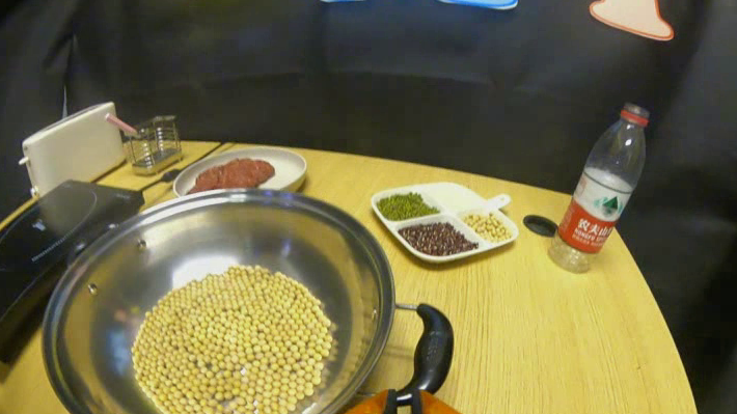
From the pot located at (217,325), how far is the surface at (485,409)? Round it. about 22 cm
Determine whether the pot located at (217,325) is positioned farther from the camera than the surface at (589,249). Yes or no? no
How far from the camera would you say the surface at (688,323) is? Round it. about 46 cm
